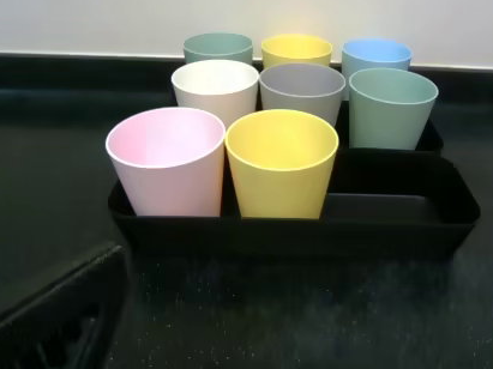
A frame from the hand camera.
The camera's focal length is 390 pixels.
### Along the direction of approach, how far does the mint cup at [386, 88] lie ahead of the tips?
roughly 288 mm

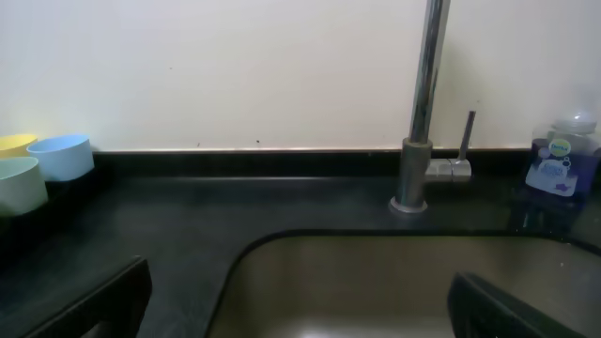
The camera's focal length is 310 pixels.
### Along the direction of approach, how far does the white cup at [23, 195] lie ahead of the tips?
roughly 242 mm

